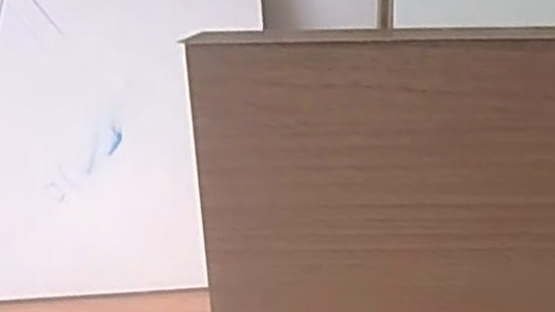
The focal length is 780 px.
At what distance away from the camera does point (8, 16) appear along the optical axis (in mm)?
771

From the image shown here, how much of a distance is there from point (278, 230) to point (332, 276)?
7.1 centimetres

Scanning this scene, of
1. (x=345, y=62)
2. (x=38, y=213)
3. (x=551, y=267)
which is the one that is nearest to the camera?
(x=345, y=62)

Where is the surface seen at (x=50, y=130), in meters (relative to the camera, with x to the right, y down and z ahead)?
(-0.240, -0.027, 0.834)

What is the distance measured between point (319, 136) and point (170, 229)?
31.4 centimetres

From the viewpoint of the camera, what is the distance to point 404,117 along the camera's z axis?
24.94 inches

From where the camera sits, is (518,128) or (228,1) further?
(228,1)

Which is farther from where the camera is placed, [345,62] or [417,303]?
[417,303]

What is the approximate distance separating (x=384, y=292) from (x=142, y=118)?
1.022ft

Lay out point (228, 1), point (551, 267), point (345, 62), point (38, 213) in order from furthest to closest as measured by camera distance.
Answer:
point (38, 213) → point (228, 1) → point (551, 267) → point (345, 62)

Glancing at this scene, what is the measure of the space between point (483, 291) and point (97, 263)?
465mm

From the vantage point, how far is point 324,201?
2.223 ft

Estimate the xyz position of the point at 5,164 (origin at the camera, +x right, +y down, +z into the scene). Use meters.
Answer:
(-0.298, 0.010, 0.867)

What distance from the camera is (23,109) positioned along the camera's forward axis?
822mm

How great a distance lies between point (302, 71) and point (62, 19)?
0.934ft

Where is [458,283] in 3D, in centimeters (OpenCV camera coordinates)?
(16.5, 11.6, 70.6)

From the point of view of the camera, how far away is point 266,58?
614 mm

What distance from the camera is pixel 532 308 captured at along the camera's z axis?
0.70m

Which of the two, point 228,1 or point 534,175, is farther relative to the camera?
point 228,1

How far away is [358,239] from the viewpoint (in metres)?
0.69

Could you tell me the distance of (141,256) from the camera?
926 mm

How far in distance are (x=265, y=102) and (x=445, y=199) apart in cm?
17.7

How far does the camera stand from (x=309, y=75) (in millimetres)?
618
